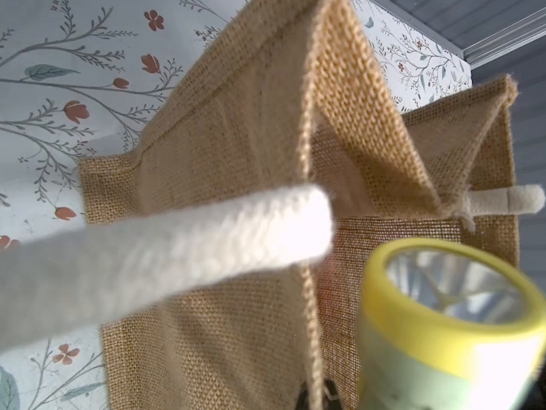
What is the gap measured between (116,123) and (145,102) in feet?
0.101

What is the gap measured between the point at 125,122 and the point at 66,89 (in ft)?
0.138

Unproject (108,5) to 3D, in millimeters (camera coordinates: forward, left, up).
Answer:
(285, 135, 156)

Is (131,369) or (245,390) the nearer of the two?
(245,390)

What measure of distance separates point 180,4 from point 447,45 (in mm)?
578

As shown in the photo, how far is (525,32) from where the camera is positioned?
23.29 inches

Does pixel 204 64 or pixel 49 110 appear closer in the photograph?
pixel 204 64

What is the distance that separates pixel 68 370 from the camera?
0.769 ft

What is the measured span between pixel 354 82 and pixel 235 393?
4.99 inches

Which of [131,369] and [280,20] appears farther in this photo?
[131,369]

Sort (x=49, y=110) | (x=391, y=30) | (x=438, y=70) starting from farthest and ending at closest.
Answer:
1. (x=438, y=70)
2. (x=391, y=30)
3. (x=49, y=110)

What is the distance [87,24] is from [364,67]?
28.1cm

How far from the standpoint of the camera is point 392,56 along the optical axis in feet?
1.643

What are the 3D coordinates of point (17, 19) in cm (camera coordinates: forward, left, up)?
(25.3, 18.0, 12.4)

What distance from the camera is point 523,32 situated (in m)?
0.594

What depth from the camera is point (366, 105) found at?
84mm

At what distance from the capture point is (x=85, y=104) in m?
0.266

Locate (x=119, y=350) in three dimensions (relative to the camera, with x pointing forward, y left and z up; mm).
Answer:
(241, 116, -106)

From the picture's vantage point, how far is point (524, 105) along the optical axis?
603 millimetres

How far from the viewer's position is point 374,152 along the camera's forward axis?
0.319 ft

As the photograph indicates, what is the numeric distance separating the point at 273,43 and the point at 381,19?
1.696 feet

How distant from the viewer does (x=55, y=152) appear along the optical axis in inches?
9.89

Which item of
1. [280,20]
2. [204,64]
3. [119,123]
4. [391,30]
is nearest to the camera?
[280,20]
